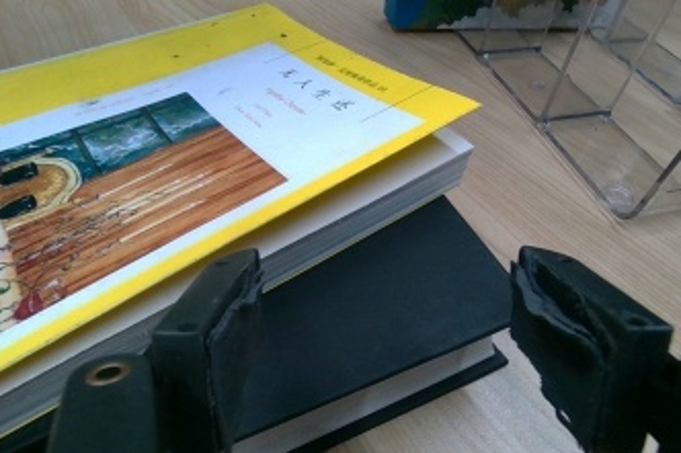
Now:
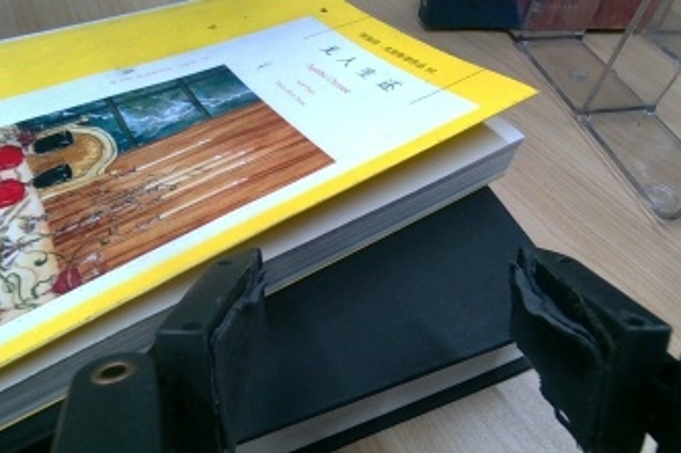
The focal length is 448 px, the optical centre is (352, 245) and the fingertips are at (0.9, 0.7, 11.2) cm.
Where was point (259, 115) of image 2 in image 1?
[218, 139]
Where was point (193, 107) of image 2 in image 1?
[156, 134]
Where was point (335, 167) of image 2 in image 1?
[287, 185]
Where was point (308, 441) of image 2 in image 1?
[295, 445]
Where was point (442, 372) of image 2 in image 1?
[418, 368]
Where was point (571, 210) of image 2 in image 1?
[532, 214]
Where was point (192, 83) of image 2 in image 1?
[154, 111]
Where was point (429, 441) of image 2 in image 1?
[402, 444]
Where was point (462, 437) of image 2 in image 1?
[430, 440]
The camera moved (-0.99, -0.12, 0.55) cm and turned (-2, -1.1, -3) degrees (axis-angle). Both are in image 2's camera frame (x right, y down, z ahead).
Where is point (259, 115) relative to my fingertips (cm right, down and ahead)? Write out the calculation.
Match in image 1: (218, 139)
Lens distortion: small
With the camera's turn undone = (218, 139) rotated by (2, 1.1, 3) degrees = (232, 116)
Disparity in x = 232 − 259 = -27 px
Pixels from centre = 232 − 352 = -120 px
Depth = (focal length × move right − pixels from centre × move ahead) / disparity = (448 × (-0.99) − (-120) × 0.55) / (-27) = (-443.52 − (-66)) / (-27) = -377.52 / (-27) = 14.0 cm
Right of the camera = (x − centre x) × depth / focal length = (259 − 352) × 14.0 / 448 = -2.9 cm
Down from the camera = (y − centre y) × depth / focal length = (115 − 245) × 14.0 / 448 = -4.1 cm
Offset = (right, down, depth) − fingertips = (-2.9, -4.1, 14.0) − (0.9, 0.7, 11.2) = (-3.8, -4.8, 2.8) cm
Between the fingers? no
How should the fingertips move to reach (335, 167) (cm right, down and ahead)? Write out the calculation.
Match in image 1: (287, 185)
Lens distortion: small
With the camera's turn undone = (287, 185) rotated by (2, 1.1, 3) degrees = (299, 166)
Disparity in x = 299 − 335 = -36 px
Pixels from centre = 299 − 352 = -53 px
Depth = (focal length × move right − pixels from centre × move ahead) / disparity = (448 × (-0.99) − (-53) × 0.55) / (-36) = (-443.52 − (-29.15)) / (-36) = -414.37 / (-36) = 11.5 cm
Right of the camera = (x − centre x) × depth / focal length = (335 − 352) × 11.5 / 448 = -0.4 cm
Down from the camera = (y − centre y) × depth / focal length = (167 − 245) × 11.5 / 448 = -2.0 cm
Offset = (right, down, depth) − fingertips = (-0.4, -2.0, 11.5) − (0.9, 0.7, 11.2) = (-1.3, -2.7, 0.3) cm
Between the fingers? no
